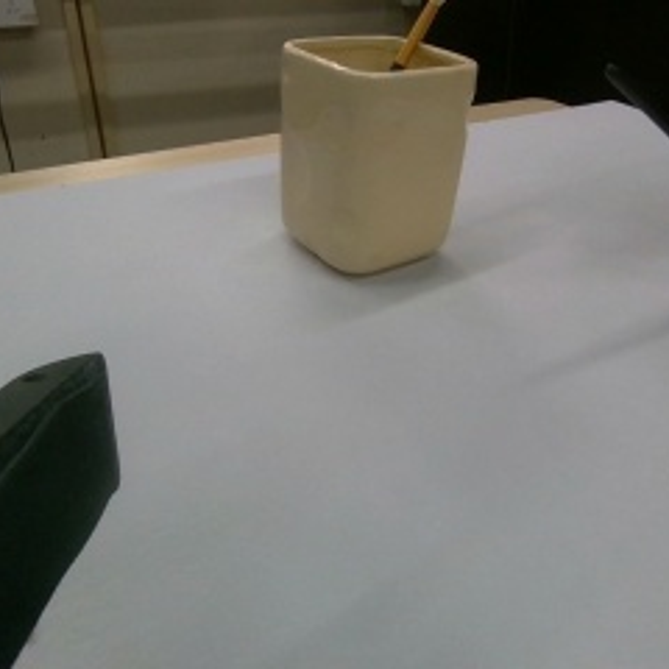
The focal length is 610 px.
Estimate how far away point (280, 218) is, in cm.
39.7
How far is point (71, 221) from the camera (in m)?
0.377
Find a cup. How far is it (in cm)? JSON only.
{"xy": [374, 121], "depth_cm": 28.3}
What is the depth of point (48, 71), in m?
1.288
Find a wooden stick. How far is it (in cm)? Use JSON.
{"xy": [419, 29], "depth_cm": 33.0}
